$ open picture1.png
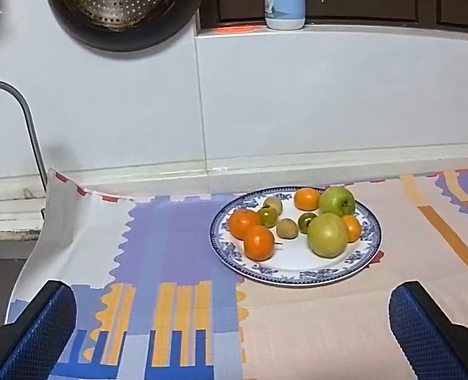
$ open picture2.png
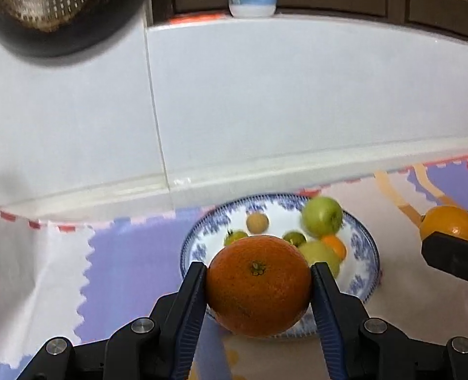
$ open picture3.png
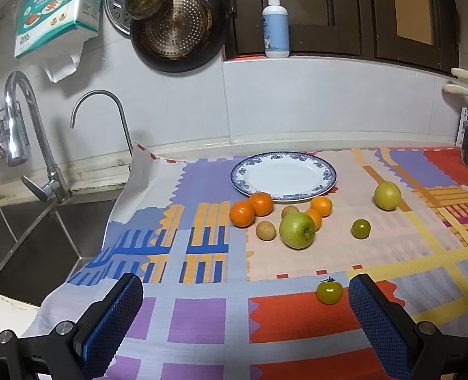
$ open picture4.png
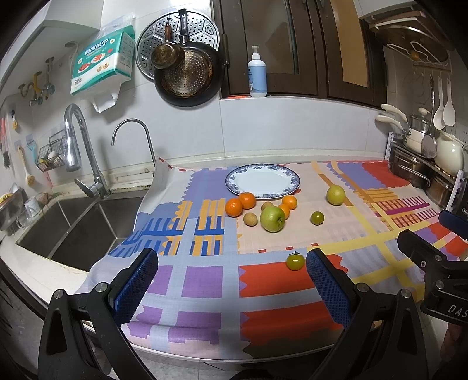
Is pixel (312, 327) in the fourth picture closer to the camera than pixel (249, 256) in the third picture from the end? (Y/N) N
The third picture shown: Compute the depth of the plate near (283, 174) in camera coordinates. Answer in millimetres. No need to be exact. around 524 mm
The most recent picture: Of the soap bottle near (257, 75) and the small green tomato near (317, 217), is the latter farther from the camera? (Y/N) N
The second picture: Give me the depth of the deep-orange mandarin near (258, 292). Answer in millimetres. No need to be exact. around 91 mm
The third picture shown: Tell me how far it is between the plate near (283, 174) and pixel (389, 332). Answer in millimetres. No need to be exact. around 472 mm
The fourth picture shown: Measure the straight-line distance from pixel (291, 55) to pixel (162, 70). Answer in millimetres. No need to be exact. around 461 mm
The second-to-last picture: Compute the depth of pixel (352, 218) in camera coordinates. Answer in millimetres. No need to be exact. around 371 mm
